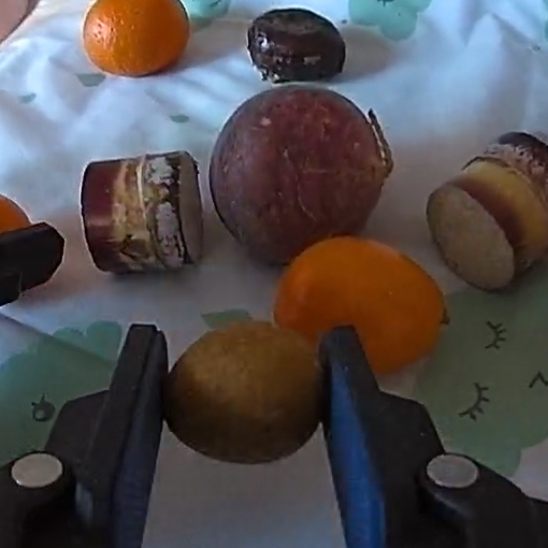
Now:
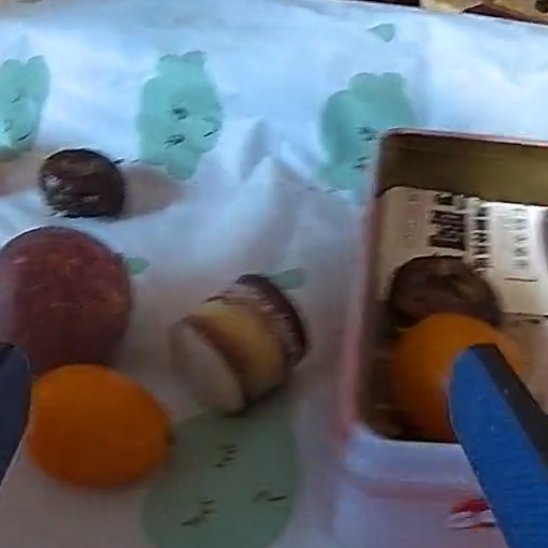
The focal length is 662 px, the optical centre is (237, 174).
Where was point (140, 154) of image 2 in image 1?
[349, 14]
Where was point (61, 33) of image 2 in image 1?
out of view
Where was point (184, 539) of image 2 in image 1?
[461, 433]
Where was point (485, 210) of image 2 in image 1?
out of view
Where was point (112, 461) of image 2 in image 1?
[387, 347]
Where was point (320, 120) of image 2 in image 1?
out of view
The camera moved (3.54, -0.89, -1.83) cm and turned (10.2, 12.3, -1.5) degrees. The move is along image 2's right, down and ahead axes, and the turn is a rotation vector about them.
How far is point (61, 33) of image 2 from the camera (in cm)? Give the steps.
In image 1: out of view, so can't triangulate
Depth by eye ≈ 34.6 cm
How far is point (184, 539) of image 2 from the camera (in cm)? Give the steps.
In image 1: (461, 433)
Lens distortion: too large to triangulate
Depth by eye ≈ 15.6 cm
